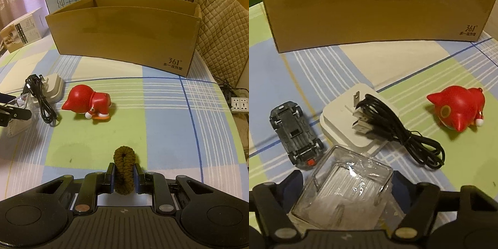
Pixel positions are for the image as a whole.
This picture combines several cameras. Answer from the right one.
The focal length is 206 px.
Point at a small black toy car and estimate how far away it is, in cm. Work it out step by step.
Position in the image: (296, 134)
Endpoints: (282, 145), (311, 127)
Apparent span = √((311 − 282)² + (145 − 127)²) = 34 px
Real span ≈ 3.1 cm
Distance from the camera = focal length × real span / apparent span = 206 × 3.1 / 34 = 18.8 cm
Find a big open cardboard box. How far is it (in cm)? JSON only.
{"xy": [375, 1], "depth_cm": 21.4}
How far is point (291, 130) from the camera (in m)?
0.182
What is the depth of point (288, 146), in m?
0.177
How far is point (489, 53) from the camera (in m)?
0.279
